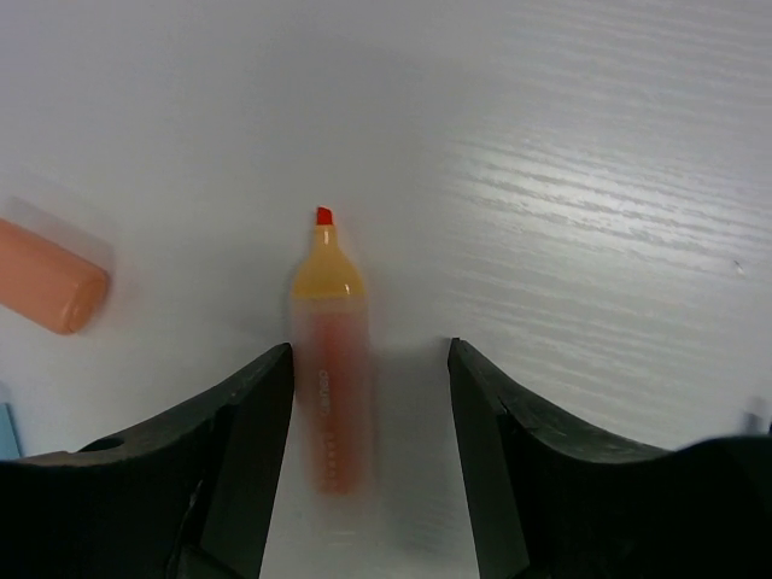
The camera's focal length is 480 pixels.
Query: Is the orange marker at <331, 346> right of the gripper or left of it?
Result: left
